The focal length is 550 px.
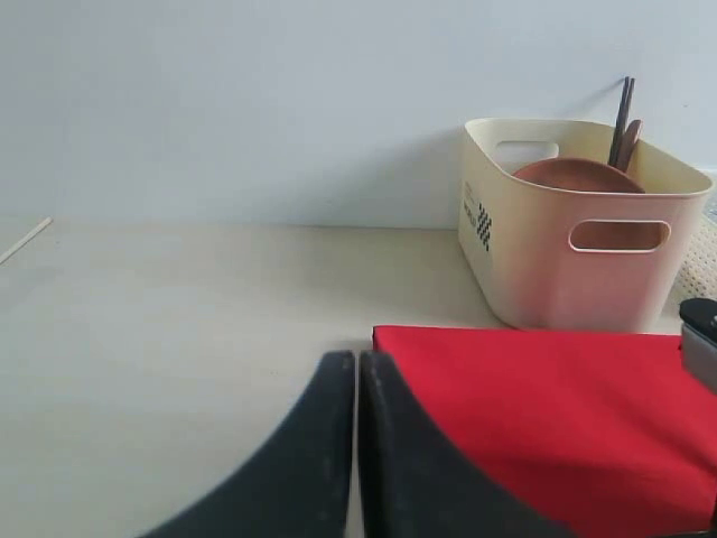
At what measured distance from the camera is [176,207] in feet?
2.284

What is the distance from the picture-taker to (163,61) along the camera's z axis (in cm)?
61.1

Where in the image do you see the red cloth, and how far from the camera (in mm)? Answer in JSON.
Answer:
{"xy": [537, 414], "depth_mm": 363}

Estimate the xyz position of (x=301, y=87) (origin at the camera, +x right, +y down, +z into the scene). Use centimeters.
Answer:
(-6.1, -17.6, 62.5)

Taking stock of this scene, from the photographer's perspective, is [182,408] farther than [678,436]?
Yes

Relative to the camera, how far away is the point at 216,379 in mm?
435

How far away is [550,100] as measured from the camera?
63.2 cm

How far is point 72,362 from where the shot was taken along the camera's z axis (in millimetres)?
450

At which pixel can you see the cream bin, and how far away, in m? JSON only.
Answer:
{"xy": [560, 269], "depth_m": 0.458}

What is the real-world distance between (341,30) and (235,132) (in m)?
0.168

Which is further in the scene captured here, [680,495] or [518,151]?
[518,151]

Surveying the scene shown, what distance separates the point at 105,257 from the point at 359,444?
580 millimetres

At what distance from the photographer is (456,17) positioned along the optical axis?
590 millimetres

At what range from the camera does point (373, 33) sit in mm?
597

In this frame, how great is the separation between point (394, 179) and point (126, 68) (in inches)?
12.96

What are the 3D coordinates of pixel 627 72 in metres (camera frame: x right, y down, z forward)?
(0.301, -0.190, 0.618)

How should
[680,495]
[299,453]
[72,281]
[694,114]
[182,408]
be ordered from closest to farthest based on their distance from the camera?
[299,453] → [680,495] → [182,408] → [72,281] → [694,114]

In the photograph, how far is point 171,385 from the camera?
1.404 ft

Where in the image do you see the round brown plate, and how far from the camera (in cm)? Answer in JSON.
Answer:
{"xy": [577, 177], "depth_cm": 49.6}

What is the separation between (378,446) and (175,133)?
0.630 m
